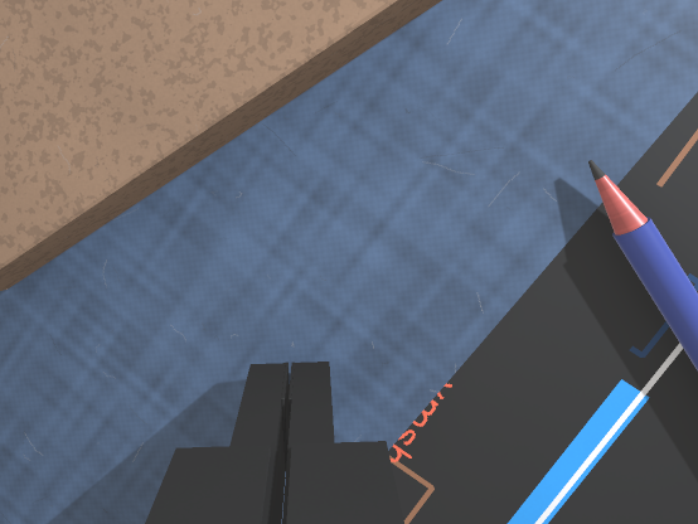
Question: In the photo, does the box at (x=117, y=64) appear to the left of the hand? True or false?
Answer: True

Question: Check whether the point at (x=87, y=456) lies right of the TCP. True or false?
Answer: False

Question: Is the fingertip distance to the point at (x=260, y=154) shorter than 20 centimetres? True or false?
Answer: True

